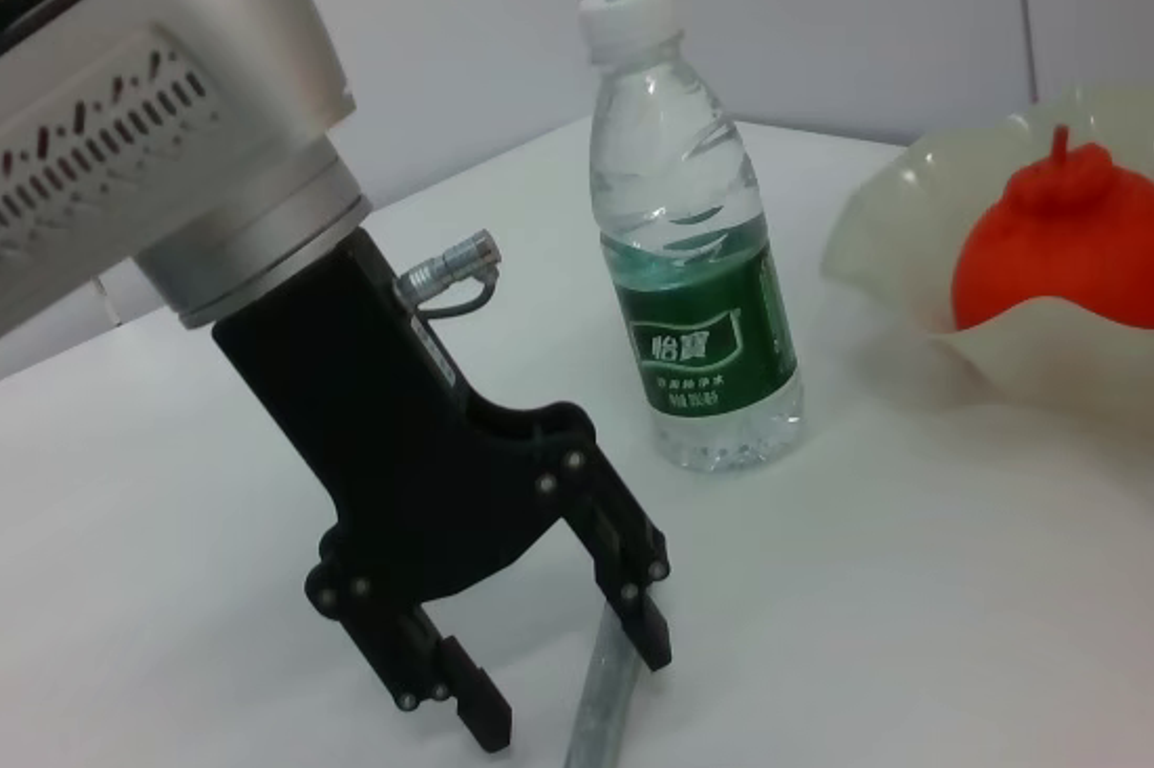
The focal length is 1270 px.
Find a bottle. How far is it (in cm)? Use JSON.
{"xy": [676, 204], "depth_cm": 43.3}
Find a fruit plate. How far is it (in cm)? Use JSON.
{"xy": [1050, 355], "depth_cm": 42.4}
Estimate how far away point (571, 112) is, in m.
0.975
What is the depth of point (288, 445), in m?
0.617
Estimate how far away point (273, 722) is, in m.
0.432
